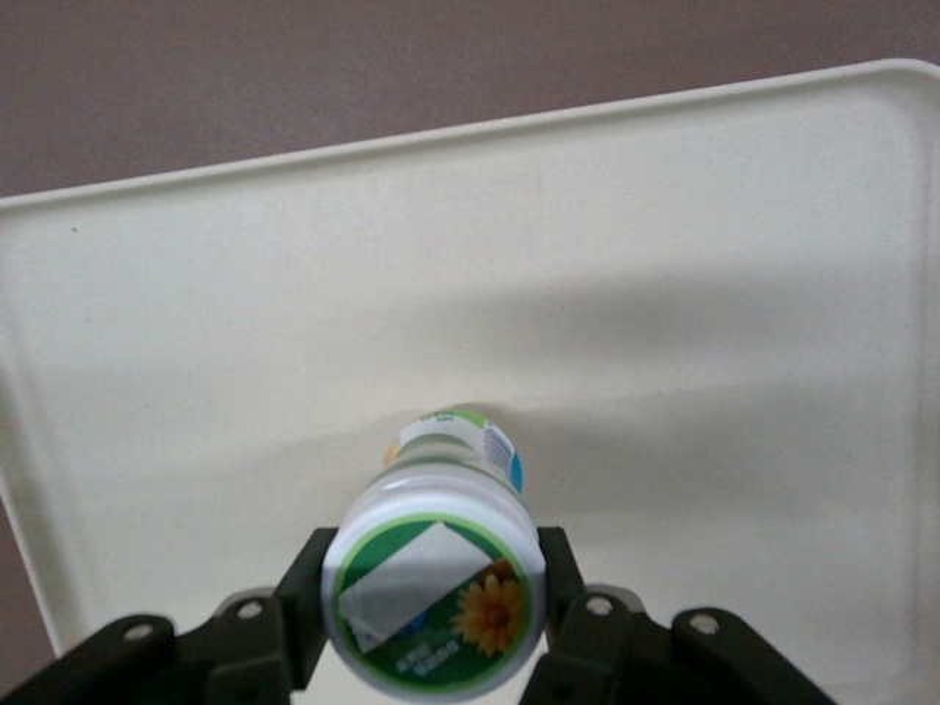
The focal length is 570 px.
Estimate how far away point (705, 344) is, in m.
0.216
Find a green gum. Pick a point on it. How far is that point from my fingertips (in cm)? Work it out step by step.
Where the fingertips would meet: pixel (441, 547), depth ≈ 15.5 cm
Green gum: pixel (434, 586), depth ≈ 12.4 cm
Forward = object depth - fingertip depth = 12.4 - 15.5 = -3.1 cm
Right of the fingertips ≈ 0.0 cm
Down from the fingertips ≈ -0.2 cm
Total distance = √(forward² + right² + down²) = √((-3.1)² + 0.0² + (-0.2)²) = 3.1 cm
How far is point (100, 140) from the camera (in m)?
0.211
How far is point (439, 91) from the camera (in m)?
0.203
